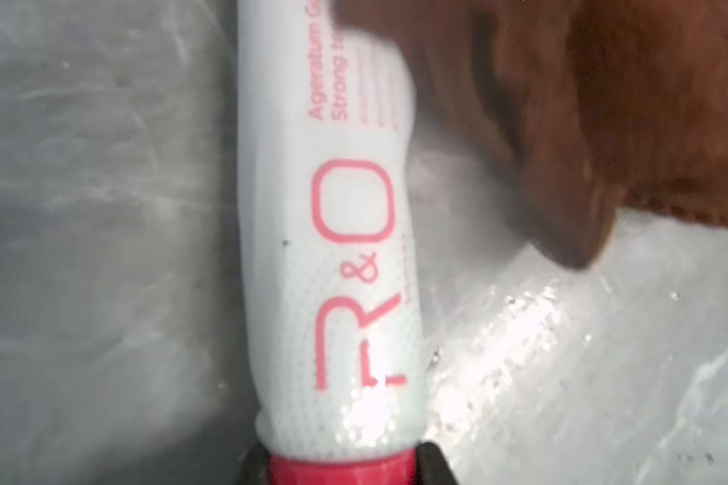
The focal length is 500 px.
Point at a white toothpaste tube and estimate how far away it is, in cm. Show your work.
Location: (325, 80)
Edges: (238, 191), (405, 185)
Span in pixels = √((405 - 238)² + (191 - 185)²) = 167 px
Physical span ≈ 3.1 cm
Depth = focal length × physical span / span in pixels = 500 × 3.1 / 167 = 9.3 cm
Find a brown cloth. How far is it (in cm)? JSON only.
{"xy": [636, 58], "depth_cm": 10.1}
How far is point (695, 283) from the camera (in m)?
0.127
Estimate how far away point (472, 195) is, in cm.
11.9
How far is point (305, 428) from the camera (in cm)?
7.9
